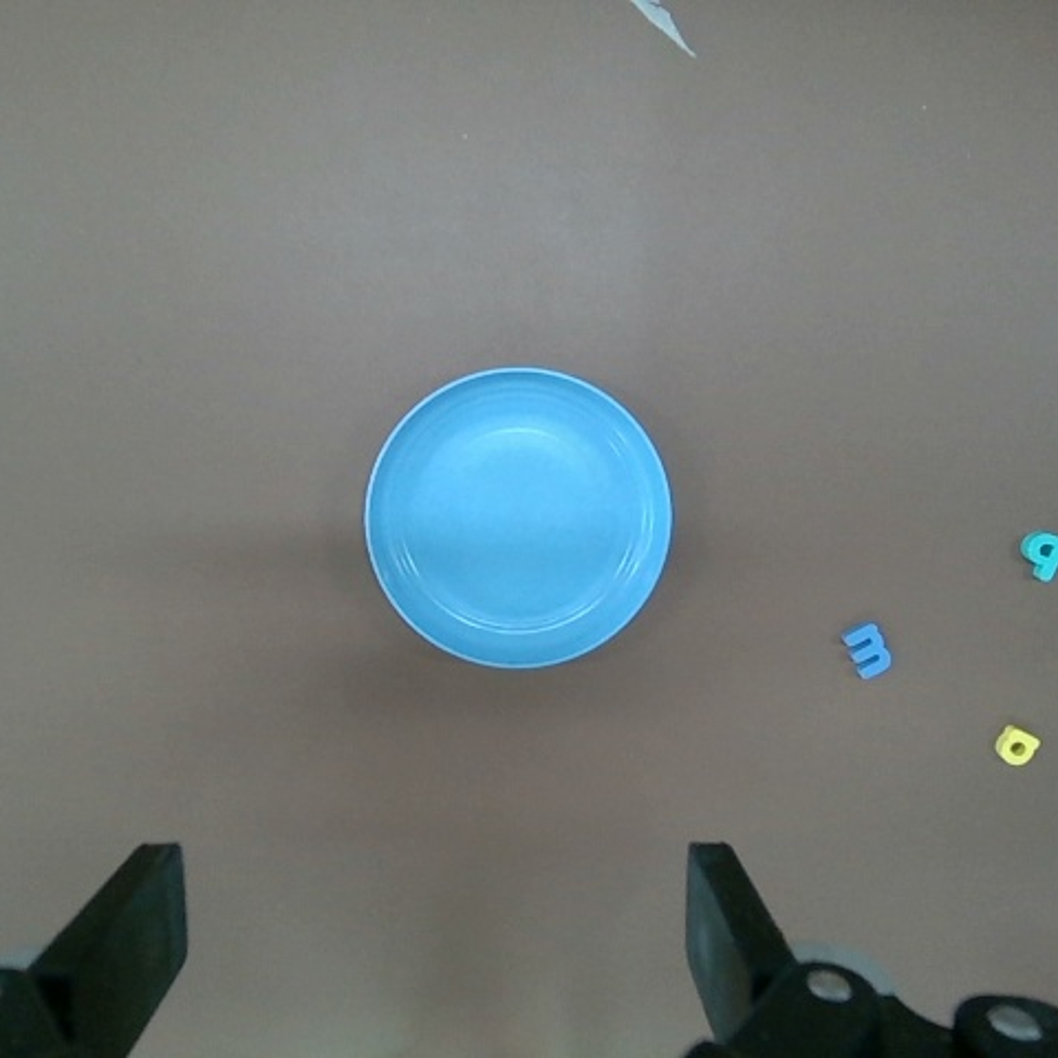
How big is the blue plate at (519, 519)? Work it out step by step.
Physical span ≈ 19.9 cm
Opposite edges: (364, 519), (673, 519)
Span in pixels = 673 - 364 = 309 px
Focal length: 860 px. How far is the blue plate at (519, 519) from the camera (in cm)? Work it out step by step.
Distance from the camera = focal length · physical span / span in pixels = 860 · 19.9 / 309 = 55.4 cm
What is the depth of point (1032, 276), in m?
0.547
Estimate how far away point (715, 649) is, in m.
0.595
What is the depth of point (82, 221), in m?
0.535
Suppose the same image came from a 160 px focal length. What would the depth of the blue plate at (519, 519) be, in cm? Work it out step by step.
Distance from the camera = focal length · physical span / span in pixels = 160 · 19.9 / 309 = 10.3 cm
